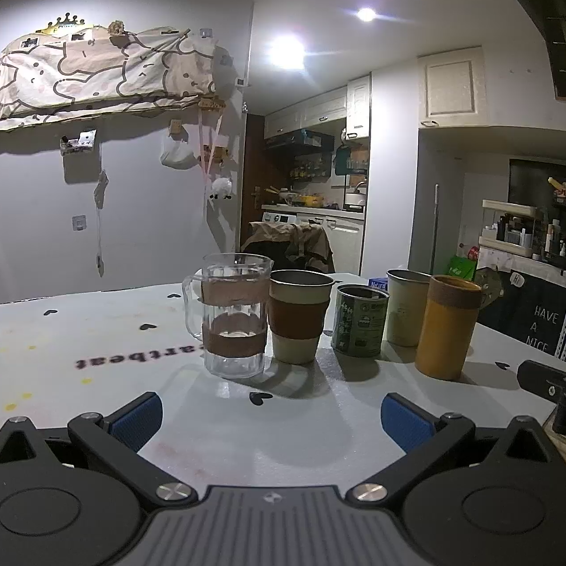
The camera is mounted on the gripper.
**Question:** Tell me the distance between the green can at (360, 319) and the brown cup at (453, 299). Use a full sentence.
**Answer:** The Euclidean distance from the green can at (360, 319) to the brown cup at (453, 299) measures 4.8 inches.

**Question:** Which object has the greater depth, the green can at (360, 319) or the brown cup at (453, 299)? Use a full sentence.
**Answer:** Comparing the brown cup at (453, 299) and the green can at (360, 319), the more distant object is the green can.

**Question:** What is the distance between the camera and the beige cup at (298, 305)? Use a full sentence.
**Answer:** Seen from the camera, the beige cup at (298, 305) lies at a depth of 14.4 inches.

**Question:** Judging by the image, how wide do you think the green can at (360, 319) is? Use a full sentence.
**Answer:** The estimated width of the green can at (360, 319) is 2.6 inches.

